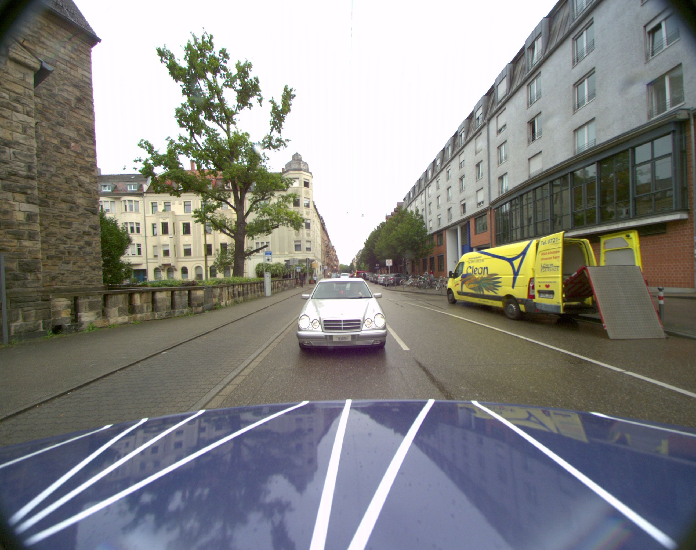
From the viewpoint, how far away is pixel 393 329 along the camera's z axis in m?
7.27

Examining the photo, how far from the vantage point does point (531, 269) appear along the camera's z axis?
6903 millimetres

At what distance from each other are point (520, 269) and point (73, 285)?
15.0 m

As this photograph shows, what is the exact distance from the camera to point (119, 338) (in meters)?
6.47

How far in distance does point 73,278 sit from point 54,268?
57 centimetres

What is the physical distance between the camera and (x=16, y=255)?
5.71m

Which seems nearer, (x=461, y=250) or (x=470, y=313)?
(x=470, y=313)

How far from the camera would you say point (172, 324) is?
831 centimetres

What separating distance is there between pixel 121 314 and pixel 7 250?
2.65 metres

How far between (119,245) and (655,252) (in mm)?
26150

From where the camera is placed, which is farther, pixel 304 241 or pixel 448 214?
pixel 304 241

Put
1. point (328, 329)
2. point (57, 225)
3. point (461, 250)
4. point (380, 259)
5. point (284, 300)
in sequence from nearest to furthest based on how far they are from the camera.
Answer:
point (328, 329)
point (57, 225)
point (284, 300)
point (461, 250)
point (380, 259)

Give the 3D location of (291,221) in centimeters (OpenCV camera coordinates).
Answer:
(-610, -590, 2578)

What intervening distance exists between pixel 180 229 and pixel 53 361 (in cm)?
4291

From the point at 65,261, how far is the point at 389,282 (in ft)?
79.6

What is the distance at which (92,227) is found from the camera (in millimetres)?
9273

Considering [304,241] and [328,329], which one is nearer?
[328,329]

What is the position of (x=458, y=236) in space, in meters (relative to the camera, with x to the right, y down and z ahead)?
(14.71, -5.55, 33.05)

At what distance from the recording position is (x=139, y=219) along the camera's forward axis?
40.0 metres

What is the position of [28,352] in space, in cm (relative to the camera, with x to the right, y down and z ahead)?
(-707, 165, 538)

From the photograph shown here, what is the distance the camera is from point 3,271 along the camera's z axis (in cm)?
554

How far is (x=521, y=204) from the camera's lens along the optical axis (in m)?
18.0

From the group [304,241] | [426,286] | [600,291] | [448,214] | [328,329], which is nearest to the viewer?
[328,329]
